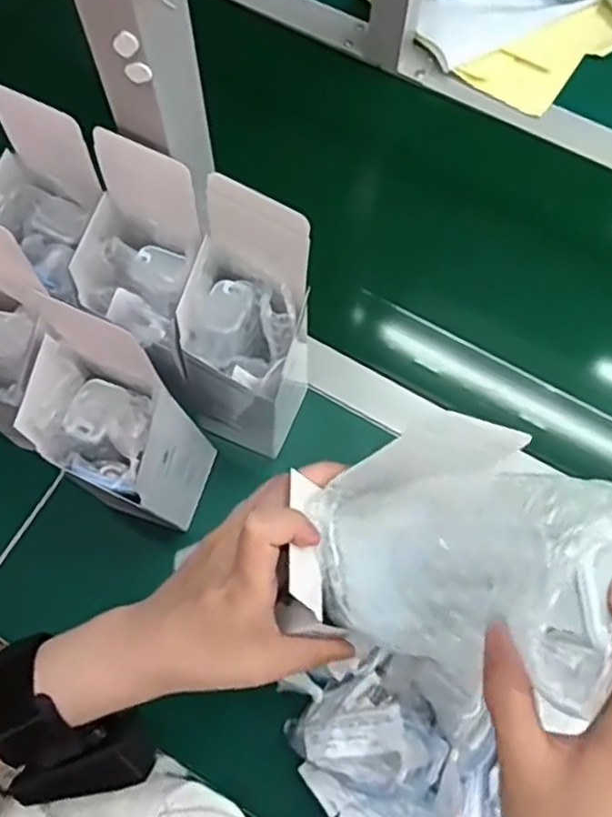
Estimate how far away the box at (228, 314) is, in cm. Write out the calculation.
Edges: (276, 201), (221, 437)
True size ~ 16.9 cm
Apparent size = sqrt((276 - 221)**2 + (437 - 201)**2) = 242 px
Focal length ~ 700 px
Distance = focal length * true size / apparent size = 700 * 16.9 / 242 = 48.9 cm
